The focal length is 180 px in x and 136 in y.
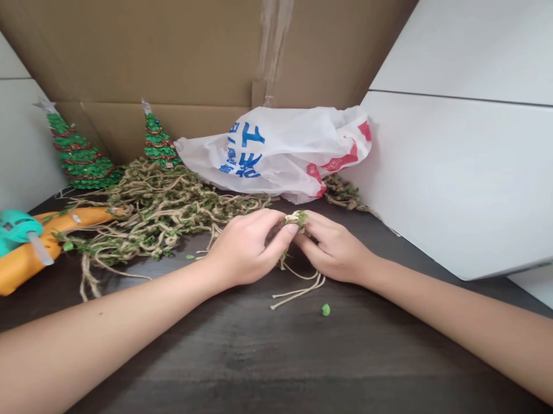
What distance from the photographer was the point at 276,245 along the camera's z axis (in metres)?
0.20

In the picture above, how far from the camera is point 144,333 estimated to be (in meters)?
0.13

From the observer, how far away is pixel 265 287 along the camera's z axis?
0.22 m

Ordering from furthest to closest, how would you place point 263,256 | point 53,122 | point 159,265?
point 53,122 > point 159,265 > point 263,256

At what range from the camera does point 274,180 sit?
0.34 metres

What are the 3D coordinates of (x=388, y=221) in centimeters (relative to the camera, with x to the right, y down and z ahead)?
(19.6, 3.5, 38.3)

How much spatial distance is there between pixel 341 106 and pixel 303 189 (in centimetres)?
26.3

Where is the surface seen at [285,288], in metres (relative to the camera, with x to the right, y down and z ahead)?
(0.010, 0.130, 0.228)

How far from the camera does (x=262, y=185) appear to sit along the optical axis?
0.36 meters

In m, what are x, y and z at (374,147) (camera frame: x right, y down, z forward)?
(0.168, -0.139, 0.371)

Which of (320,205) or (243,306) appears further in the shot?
(320,205)

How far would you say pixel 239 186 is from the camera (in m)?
0.35

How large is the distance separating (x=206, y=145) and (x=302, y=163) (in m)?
0.17

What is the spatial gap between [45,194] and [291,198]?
52.5 cm

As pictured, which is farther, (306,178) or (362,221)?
(362,221)

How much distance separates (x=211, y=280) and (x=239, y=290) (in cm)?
5.4

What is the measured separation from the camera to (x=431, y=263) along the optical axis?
0.32 meters

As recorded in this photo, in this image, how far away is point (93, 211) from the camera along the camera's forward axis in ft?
0.75

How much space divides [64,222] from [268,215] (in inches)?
11.64

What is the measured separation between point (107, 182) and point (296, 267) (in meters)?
0.43

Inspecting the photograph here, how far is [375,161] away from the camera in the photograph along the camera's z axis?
0.38 metres

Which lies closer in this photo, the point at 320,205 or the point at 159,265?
the point at 159,265

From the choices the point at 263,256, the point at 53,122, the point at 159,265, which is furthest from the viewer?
the point at 53,122
